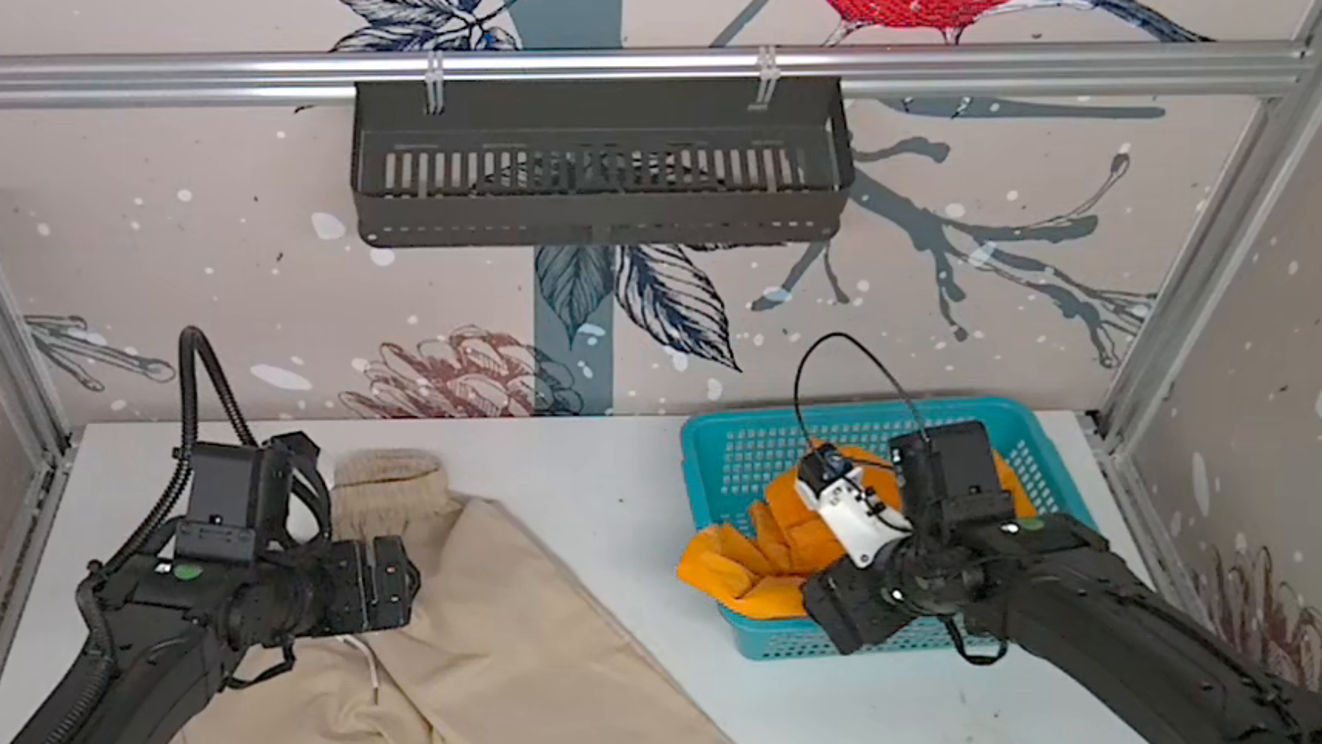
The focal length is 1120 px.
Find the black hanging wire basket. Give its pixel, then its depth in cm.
(429, 173), 95.1 cm
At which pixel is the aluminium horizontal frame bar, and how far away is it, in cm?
(601, 74), 92.1 cm
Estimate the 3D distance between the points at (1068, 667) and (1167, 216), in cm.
65.7
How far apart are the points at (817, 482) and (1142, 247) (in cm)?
51.1
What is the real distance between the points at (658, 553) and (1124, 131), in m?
0.566
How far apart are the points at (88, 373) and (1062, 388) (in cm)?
105.7
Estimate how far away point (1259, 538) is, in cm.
102.9
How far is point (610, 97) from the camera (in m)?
0.927
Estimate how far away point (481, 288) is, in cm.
113.7
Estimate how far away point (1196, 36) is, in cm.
94.8
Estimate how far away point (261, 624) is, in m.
0.664
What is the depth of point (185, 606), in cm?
61.1
